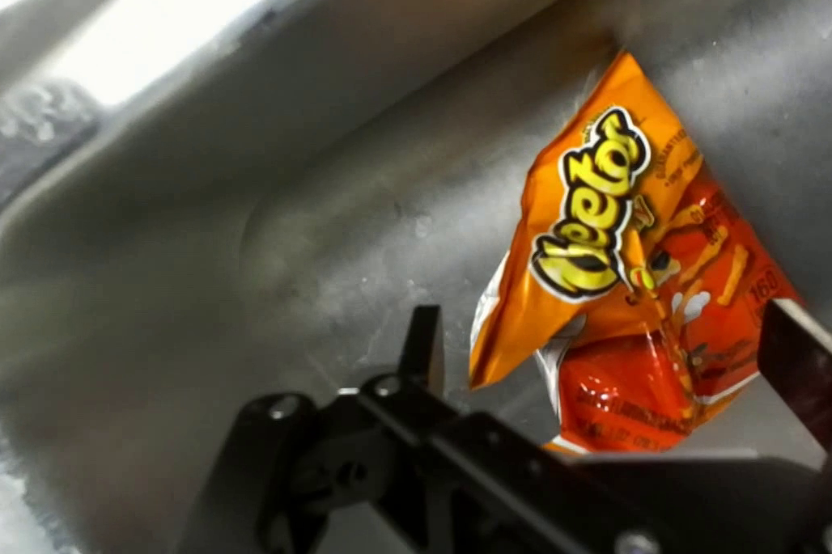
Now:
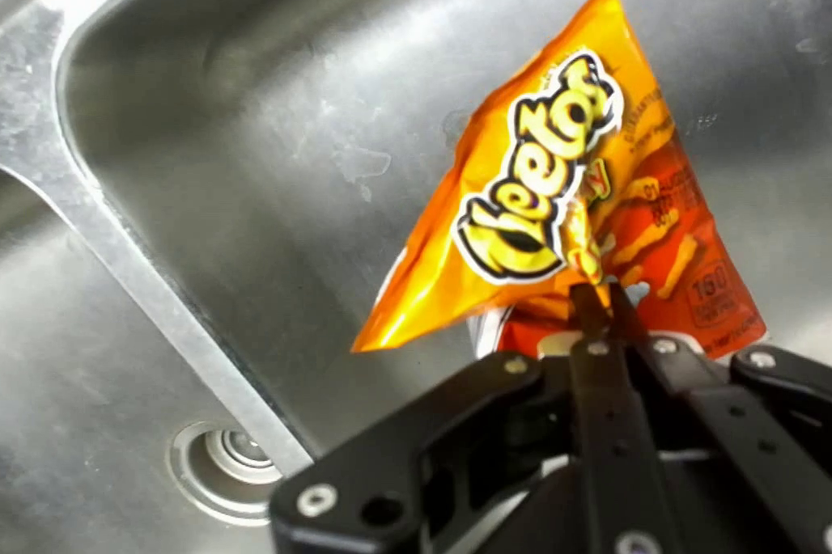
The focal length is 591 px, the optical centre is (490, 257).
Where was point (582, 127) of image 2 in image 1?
moved
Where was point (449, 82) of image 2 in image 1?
hidden
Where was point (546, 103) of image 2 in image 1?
moved
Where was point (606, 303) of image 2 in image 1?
moved
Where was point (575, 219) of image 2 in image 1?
moved
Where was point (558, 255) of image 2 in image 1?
moved
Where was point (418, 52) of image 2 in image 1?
hidden
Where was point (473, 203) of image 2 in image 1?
moved
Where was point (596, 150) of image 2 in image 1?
moved
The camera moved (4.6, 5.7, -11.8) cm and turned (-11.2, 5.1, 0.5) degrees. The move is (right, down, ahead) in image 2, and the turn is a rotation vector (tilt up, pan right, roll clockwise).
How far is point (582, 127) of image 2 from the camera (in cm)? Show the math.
In image 1: it moved, so can't triangulate
Estimated depth ≈ 14.5 cm
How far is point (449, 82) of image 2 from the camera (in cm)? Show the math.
In image 1: hidden, so can't triangulate
Estimated depth ≈ 34.4 cm
